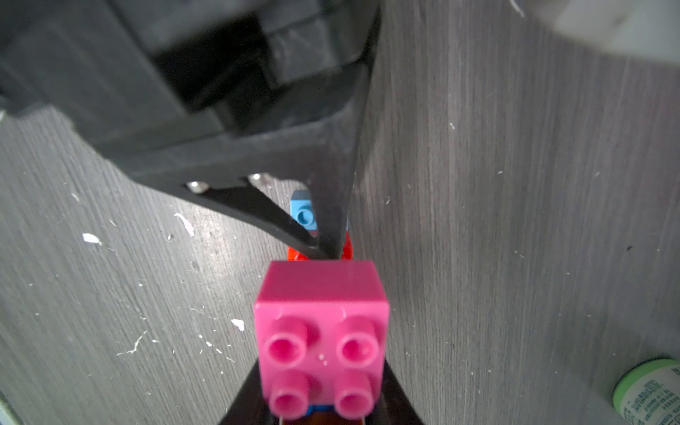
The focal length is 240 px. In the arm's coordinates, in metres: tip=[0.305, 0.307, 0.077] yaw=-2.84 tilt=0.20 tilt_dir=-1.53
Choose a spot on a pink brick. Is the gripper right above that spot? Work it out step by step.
Pink brick: at (322, 307)
Spot straight below the gripper: (327, 267)
Offset right in the picture ~ -0.004 m
Offset up in the picture ~ 0.040 m (measured parallel to the ground, though from here the point appears below the landing spot)
Picture right, in the arm's axes = (cos(yaw), sin(yaw)) = (cos(-2.84), sin(-2.84)) = (-0.955, -0.297)
Picture up, in the arm's axes = (-sin(yaw), cos(yaw)) = (0.297, -0.955)
Move = offset right * picture right + offset up * picture up = -0.004 * (-0.955, -0.297) + 0.040 * (0.297, -0.955) = (0.016, -0.037) m
New position = tip + move = (0.305, 0.307) + (0.016, -0.037) = (0.321, 0.270) m
Distance to move = sqrt(0.016**2 + (-0.037)**2) = 0.040 m
Lined up (within 0.02 m)? 0.040 >= 0.02, so no
